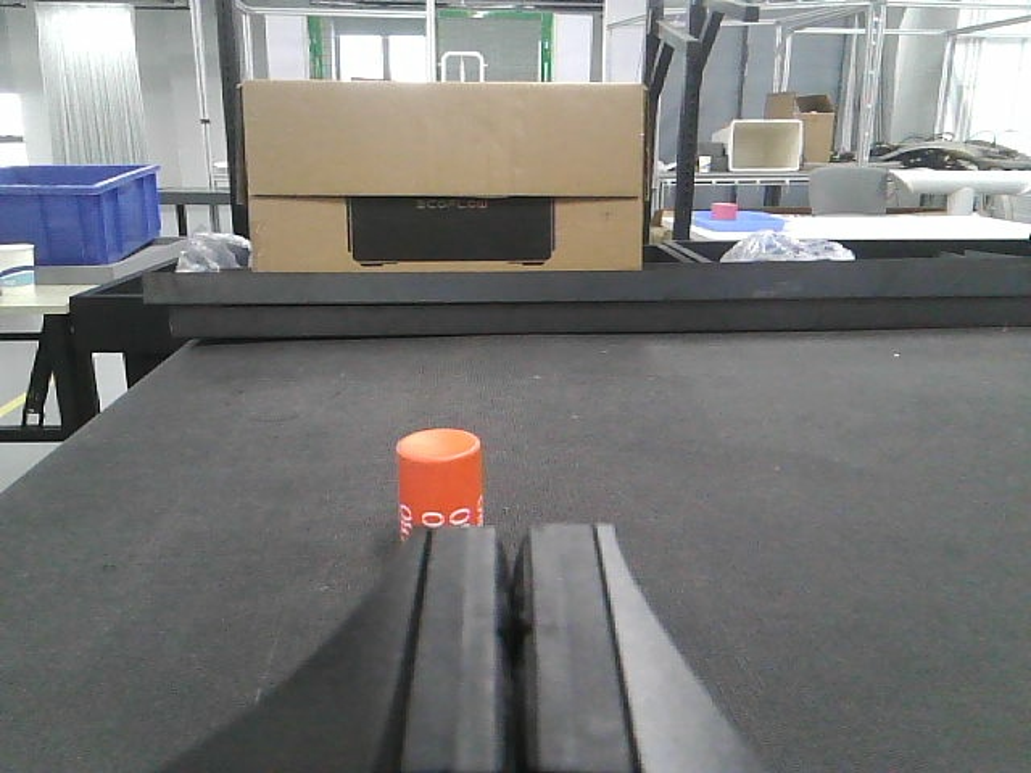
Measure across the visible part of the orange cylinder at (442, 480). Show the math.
Actual size ~ 4.6 cm
Endpoints: (397, 483), (484, 479)
Size in pixels = sqrt((484 - 397)**2 + (483 - 479)**2) = 87 px
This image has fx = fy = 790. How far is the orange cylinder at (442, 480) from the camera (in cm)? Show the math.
Depth = focal length * actual size / size in pixels = 790 * 4.6 / 87 = 41.8 cm
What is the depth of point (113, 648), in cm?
37.5
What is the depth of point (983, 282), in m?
0.934
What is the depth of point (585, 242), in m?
0.913
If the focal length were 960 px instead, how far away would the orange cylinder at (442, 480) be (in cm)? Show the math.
Depth = focal length * actual size / size in pixels = 960 * 4.6 / 87 = 50.8 cm
